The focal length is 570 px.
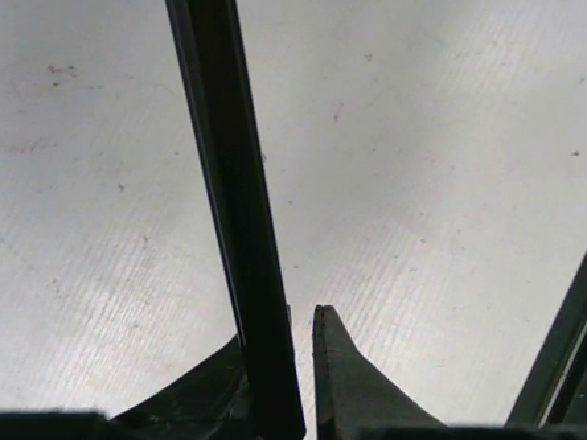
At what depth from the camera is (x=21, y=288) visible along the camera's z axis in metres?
0.338

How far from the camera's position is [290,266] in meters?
0.355

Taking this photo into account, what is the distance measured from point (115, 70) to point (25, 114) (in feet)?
0.189

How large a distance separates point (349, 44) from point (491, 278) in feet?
0.581

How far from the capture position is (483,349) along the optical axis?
36.9cm

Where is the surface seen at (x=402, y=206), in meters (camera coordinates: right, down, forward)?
(0.071, -0.008, 0.366)

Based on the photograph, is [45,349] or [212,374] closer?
[212,374]

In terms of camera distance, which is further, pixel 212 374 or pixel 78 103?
pixel 78 103

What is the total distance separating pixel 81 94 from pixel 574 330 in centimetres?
35.2

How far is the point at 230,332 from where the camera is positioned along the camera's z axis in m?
0.351

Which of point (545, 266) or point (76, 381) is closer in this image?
point (76, 381)

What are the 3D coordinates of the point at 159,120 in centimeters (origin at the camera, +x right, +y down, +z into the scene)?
(-8.0, -5.9, 35.1)

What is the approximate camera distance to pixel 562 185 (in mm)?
380

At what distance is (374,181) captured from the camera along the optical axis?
364 mm

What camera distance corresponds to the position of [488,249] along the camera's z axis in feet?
1.219

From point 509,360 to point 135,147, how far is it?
0.905ft

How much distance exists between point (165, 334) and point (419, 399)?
16.7 centimetres

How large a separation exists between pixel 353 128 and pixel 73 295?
7.79 inches

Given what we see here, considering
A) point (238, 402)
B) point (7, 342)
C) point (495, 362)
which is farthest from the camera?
point (495, 362)

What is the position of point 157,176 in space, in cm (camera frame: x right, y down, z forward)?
(-8.1, -2.6, 35.0)

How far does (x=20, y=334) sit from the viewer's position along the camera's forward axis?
1.106ft

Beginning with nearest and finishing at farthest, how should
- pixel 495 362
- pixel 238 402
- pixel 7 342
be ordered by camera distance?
pixel 238 402, pixel 7 342, pixel 495 362

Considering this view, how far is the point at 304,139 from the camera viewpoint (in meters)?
0.361
